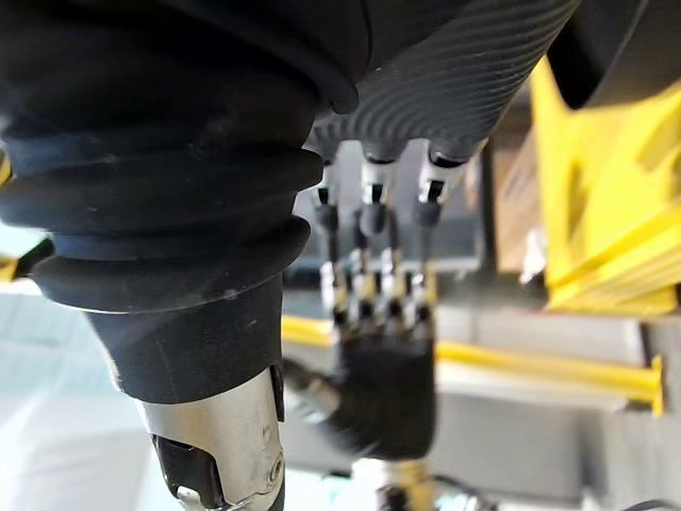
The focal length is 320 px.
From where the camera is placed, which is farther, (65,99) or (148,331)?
(148,331)

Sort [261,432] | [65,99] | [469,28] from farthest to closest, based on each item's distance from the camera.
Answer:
[261,432] > [469,28] > [65,99]

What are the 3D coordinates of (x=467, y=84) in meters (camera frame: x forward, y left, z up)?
(0.077, -0.033, 0.044)

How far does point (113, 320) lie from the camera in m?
0.062

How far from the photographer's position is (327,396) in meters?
0.210

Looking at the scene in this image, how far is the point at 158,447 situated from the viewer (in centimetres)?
8.0

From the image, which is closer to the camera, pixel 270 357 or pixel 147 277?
pixel 147 277

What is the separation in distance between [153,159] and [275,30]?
2.4 centimetres

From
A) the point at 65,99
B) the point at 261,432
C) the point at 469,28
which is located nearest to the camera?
the point at 65,99

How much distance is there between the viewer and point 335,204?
0.604ft

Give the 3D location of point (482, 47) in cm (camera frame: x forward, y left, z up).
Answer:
(6.5, -3.1, 4.5)

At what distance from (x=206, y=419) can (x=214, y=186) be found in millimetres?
55

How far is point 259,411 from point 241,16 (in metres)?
0.081

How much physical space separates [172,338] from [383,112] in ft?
0.257

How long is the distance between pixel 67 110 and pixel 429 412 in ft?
0.826

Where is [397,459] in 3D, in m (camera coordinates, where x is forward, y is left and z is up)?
(0.217, -0.044, -0.129)

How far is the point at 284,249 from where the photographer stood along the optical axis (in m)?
0.064

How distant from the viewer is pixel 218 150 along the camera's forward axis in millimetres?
49

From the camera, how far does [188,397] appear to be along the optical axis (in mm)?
72

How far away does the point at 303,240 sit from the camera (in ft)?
0.231

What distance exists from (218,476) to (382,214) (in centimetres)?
14.9

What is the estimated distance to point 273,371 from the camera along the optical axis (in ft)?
0.275

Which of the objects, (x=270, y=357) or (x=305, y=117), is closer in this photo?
(x=305, y=117)
